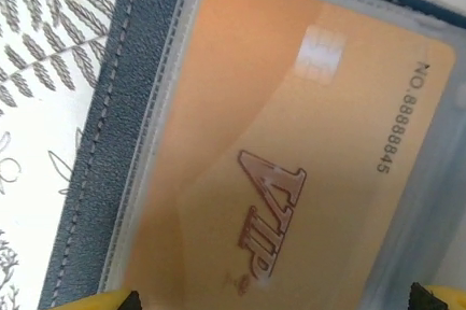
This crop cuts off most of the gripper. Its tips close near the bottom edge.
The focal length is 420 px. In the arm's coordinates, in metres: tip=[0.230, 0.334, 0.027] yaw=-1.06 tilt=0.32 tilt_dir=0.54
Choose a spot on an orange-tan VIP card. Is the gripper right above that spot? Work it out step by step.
Orange-tan VIP card: pixel (305, 101)
Where the gripper would land: (276, 296)
Error right in the image ≈ 0.007 m
Error up in the image ≈ 0.045 m
Image right, in the arm's axes = (cos(yaw), sin(yaw)) = (cos(-1.06), sin(-1.06)) = (0.489, -0.872)
Image up, in the arm's axes = (-sin(yaw), cos(yaw)) = (0.872, 0.489)
Move = error right * image right + error up * image up = 0.007 * (0.489, -0.872) + 0.045 * (0.872, 0.489) = (0.043, 0.016) m
New position = tip + move = (0.230, 0.334) + (0.043, 0.016) = (0.273, 0.350) m
Distance to move = sqrt(0.043^2 + 0.016^2) = 0.046 m
Lined up (within 0.02 m)? 0.046 >= 0.02, so no
